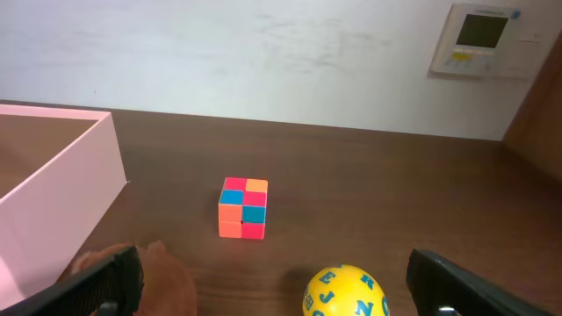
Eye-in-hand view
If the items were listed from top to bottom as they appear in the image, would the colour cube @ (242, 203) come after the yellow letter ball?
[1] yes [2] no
[2] no
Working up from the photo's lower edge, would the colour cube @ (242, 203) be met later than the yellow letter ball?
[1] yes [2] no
[1] yes
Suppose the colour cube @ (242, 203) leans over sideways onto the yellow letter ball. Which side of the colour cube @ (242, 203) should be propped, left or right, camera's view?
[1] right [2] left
[1] right
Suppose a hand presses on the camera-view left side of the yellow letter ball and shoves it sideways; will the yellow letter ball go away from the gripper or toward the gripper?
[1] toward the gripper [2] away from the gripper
[2] away from the gripper
